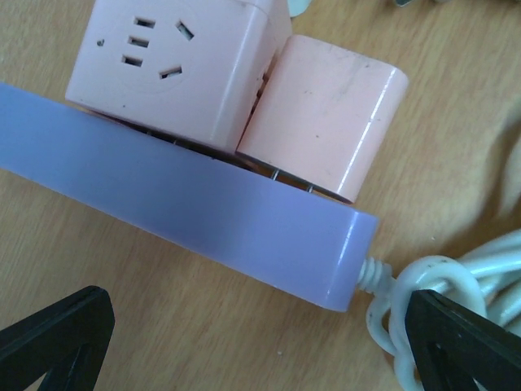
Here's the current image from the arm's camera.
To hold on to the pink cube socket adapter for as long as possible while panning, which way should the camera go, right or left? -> left
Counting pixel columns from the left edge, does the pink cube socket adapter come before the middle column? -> yes
